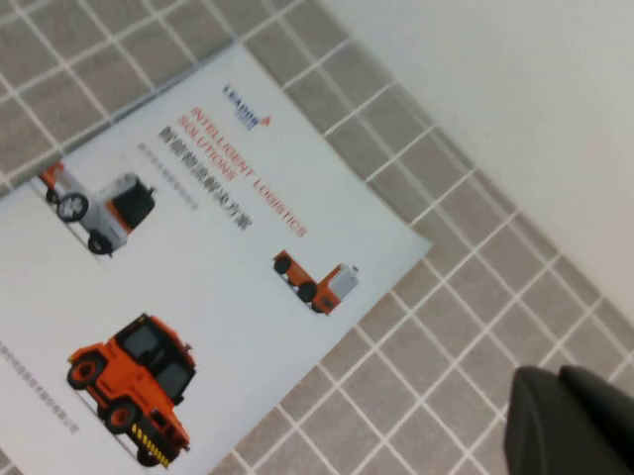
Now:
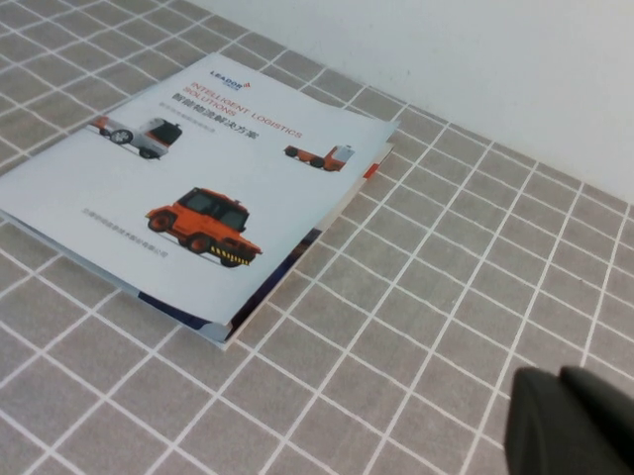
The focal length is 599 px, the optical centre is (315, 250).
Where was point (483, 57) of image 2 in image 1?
[579, 172]
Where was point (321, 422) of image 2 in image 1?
out of view
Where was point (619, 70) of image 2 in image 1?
out of view
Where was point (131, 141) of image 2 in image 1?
[83, 217]
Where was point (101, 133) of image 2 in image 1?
[48, 197]
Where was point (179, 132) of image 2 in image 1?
[151, 204]
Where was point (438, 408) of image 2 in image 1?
out of view
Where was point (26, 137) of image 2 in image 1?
out of view
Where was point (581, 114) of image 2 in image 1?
out of view
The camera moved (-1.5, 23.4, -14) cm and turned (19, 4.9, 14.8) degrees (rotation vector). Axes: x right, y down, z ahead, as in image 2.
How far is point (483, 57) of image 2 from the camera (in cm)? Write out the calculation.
Match in image 1: (579, 172)
Lens distortion: small
Without the rotation = (579, 172) rotated by (-19, -4.9, -14.8) degrees = (517, 313)
Shift in y = 313 - 57 = 256 px
Pixels from centre = 313 - 250 = 63 px
Depth = (focal length × move down - pixels from centre × move ahead) / shift = (599 × 23.4 - 63 × (-14)) / 256 = (14016.6 - (-882)) / 256 = 14898.6 / 256 = 58.2 cm
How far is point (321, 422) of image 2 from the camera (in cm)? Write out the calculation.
Match in image 1: out of view, so can't triangulate
Estimated depth ≈ 36.5 cm
